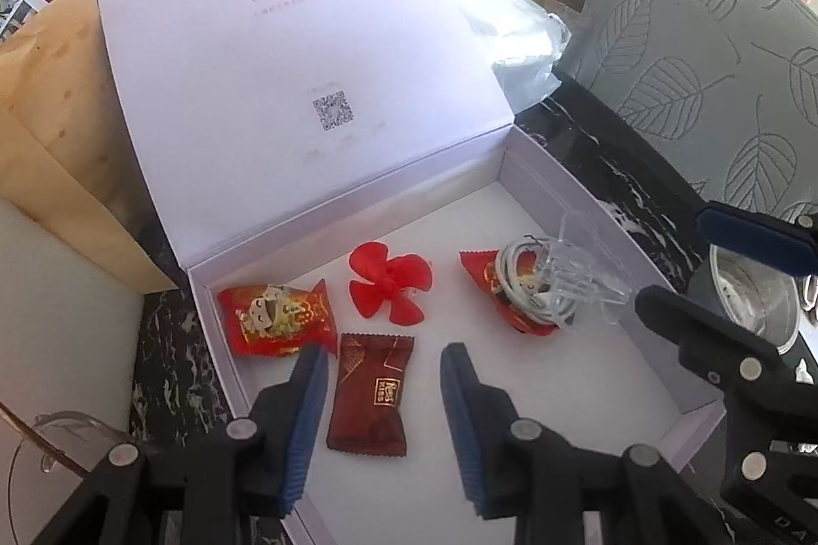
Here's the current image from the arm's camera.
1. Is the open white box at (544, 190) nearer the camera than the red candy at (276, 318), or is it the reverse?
That's the red candy.
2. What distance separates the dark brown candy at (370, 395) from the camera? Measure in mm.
About 202 millimetres.
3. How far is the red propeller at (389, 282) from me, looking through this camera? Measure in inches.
8.8 inches, roughly.
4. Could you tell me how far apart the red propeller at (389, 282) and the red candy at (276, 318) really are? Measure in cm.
Just about 6.6 centimetres.
